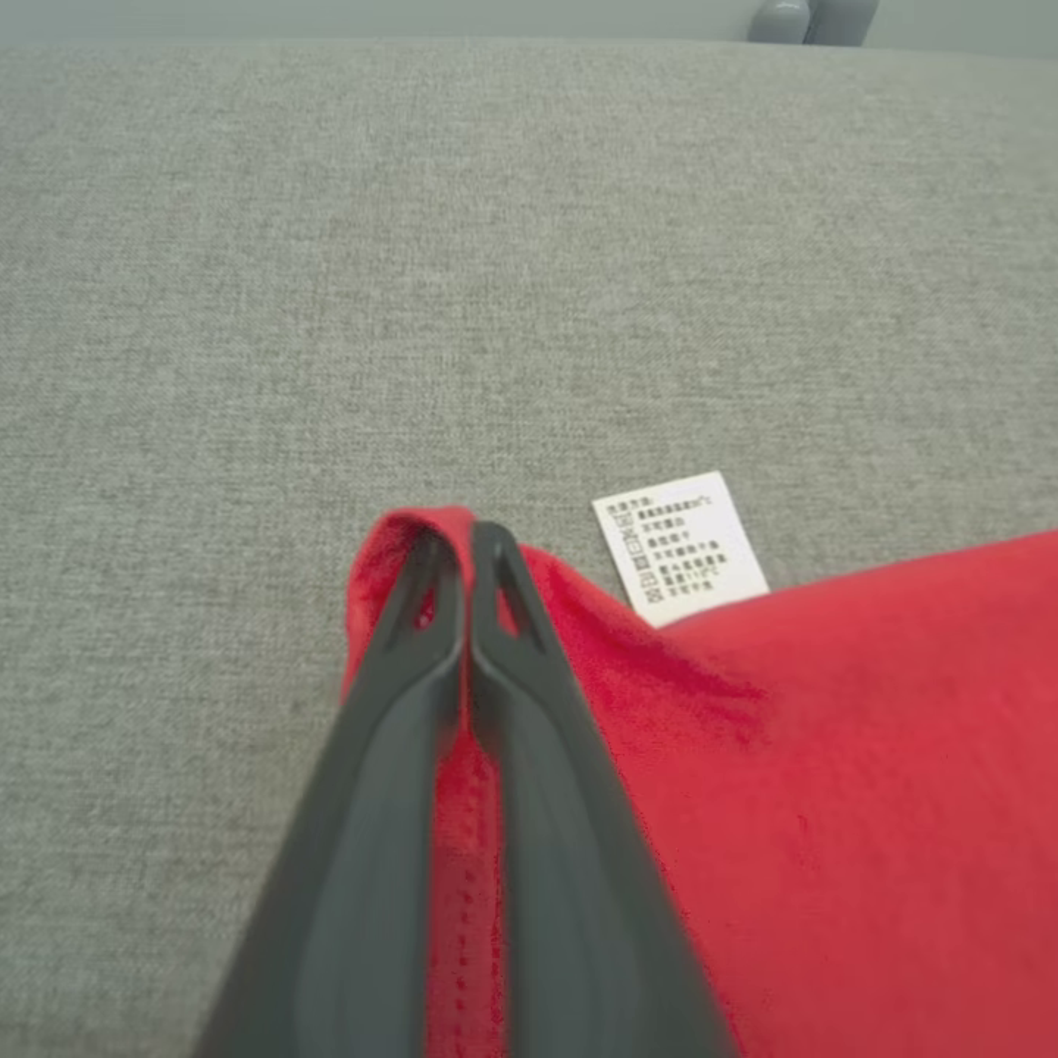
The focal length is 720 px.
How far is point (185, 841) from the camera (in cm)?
10.7
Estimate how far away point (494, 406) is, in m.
0.145
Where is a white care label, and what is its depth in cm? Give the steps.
Location: (681, 548)
Endpoints: (657, 485), (704, 609)
Apparent span = sqrt((704 - 657)^2 + (609 - 485)^2) = 133 px
Real span: about 2.4 cm
Distance from the camera = focal length * real span / apparent span = 720 * 2.4 / 133 = 13.0 cm
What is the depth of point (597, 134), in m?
0.194
